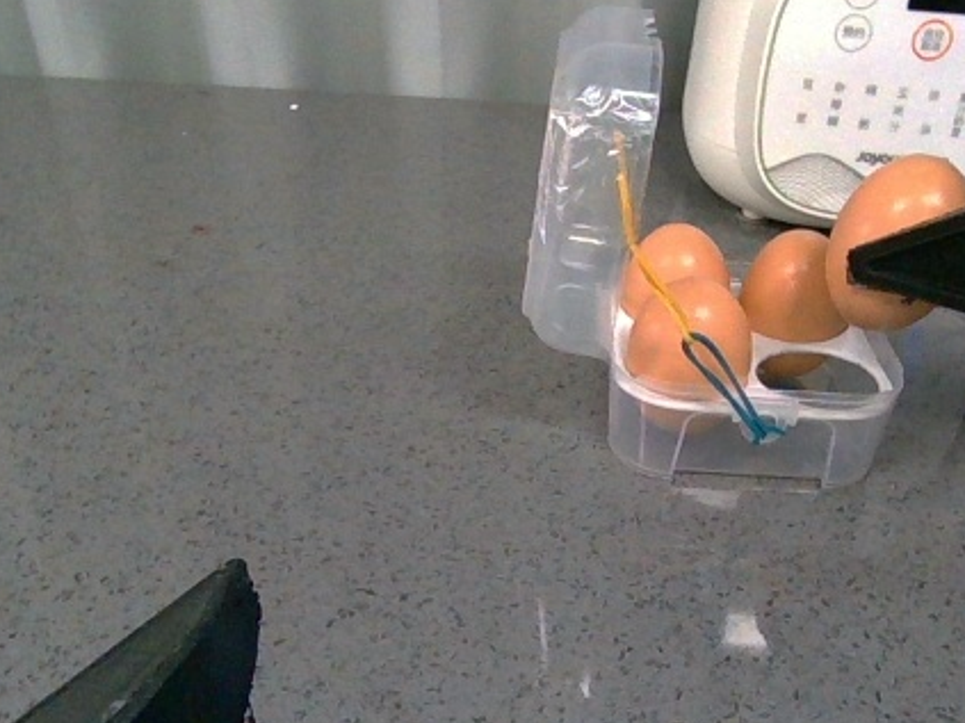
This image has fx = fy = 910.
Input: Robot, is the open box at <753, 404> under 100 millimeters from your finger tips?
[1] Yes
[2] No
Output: 2
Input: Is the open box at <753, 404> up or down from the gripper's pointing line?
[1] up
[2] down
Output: 2
